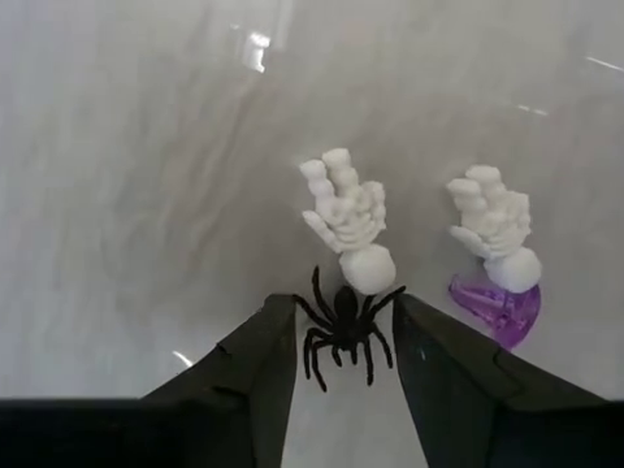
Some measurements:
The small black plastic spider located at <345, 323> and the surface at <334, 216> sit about 1.0 inches from each other.
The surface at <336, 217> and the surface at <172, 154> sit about 1.3 inches from each other.
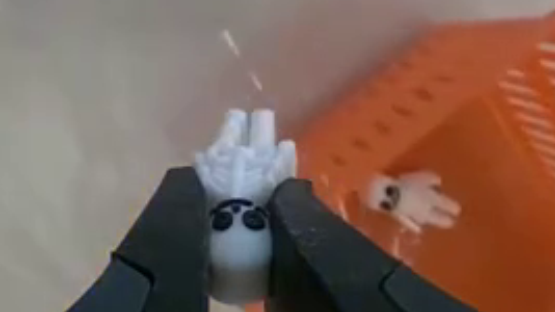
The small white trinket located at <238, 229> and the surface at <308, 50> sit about 5.0 inches from each other.
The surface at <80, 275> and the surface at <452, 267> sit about 5.2 inches from each other.
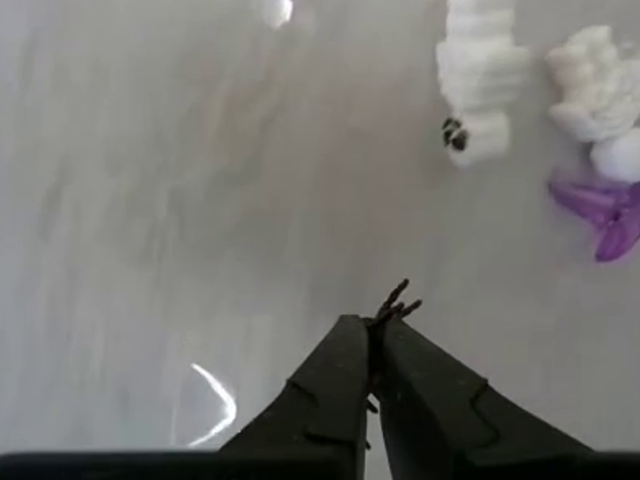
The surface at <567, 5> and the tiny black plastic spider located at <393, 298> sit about 2.9 inches from each other.
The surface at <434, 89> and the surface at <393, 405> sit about 2.6 inches from each other.
